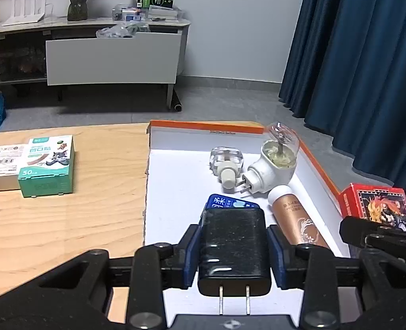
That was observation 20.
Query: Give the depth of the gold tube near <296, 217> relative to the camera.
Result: 327 millimetres
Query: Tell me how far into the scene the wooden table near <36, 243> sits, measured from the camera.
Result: 281 millimetres
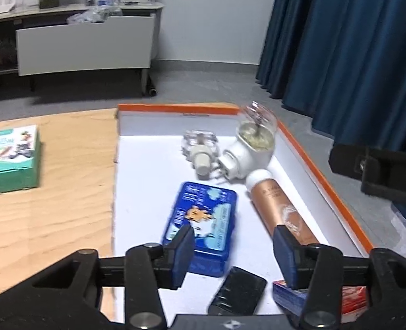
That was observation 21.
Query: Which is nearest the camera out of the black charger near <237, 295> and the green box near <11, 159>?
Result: the black charger
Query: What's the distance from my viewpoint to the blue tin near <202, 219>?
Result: 267 millimetres
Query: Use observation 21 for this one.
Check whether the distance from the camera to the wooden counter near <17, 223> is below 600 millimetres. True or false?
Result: true
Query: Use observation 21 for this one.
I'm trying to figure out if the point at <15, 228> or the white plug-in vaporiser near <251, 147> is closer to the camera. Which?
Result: the point at <15, 228>
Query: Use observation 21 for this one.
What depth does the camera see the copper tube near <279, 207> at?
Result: 305 millimetres
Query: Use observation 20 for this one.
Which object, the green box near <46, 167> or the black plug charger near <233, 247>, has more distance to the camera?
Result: the green box
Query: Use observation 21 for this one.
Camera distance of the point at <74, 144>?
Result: 395 millimetres
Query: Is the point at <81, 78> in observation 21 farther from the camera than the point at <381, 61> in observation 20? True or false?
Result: true
